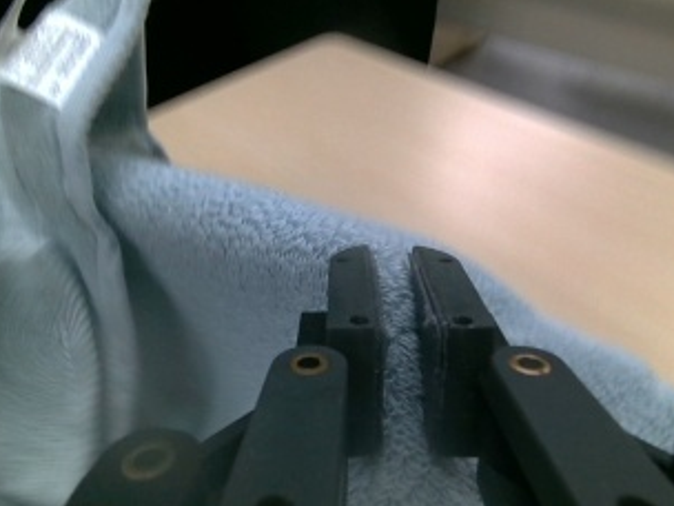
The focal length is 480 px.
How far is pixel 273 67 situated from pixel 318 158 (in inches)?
8.44

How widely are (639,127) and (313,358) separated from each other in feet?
5.589

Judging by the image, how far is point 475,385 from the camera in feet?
0.259

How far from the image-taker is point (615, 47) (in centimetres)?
123.3

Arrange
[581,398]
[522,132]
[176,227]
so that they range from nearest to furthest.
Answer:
[581,398] < [176,227] < [522,132]

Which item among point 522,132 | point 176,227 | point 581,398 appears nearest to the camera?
point 581,398

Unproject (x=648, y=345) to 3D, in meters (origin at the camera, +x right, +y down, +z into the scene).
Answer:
(0.189, 0.056, 0.285)

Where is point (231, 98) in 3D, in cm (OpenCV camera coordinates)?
(-12.0, -17.6, 55.4)

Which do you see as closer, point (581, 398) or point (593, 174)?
point (581, 398)

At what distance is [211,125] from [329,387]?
49.5 centimetres

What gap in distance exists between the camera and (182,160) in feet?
1.552

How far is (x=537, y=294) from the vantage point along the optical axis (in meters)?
0.320

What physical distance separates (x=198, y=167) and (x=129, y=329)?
1.004 ft

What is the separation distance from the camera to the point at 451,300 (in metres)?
0.090

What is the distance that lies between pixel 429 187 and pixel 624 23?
113.6 cm

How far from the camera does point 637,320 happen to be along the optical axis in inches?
11.71

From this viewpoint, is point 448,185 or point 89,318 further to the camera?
point 448,185

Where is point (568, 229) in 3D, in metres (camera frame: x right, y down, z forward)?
(0.175, -0.018, 0.359)

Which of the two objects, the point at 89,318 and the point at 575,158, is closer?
the point at 89,318

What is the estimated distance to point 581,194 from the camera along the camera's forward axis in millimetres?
386

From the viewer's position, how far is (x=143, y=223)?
0.165 m

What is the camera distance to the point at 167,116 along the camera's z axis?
0.541 meters

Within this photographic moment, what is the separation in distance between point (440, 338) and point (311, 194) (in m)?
0.343
